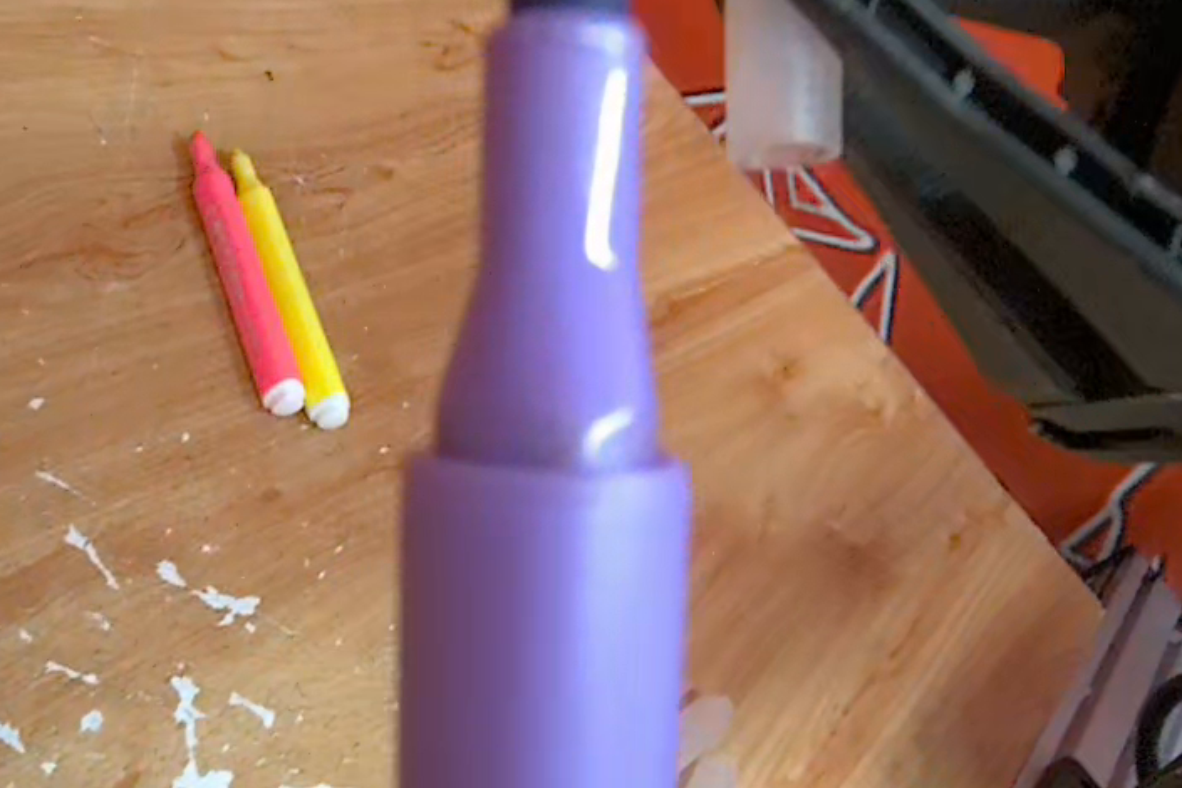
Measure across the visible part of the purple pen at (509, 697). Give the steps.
Physical size ≈ 1.3 cm
Endpoints: (400, 695), (679, 702)
Apparent size = √((679 - 400)² + (702 - 695)²) = 279 px
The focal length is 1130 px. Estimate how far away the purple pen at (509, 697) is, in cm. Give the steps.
Distance from the camera = focal length × physical size / apparent size = 1130 × 1.3 / 279 = 5.3 cm
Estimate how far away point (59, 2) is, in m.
0.452
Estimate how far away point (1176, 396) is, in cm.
15.1
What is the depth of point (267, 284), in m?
0.417
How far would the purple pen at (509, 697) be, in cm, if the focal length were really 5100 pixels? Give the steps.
Distance from the camera = focal length × physical size / apparent size = 5100 × 1.3 / 279 = 23.8 cm
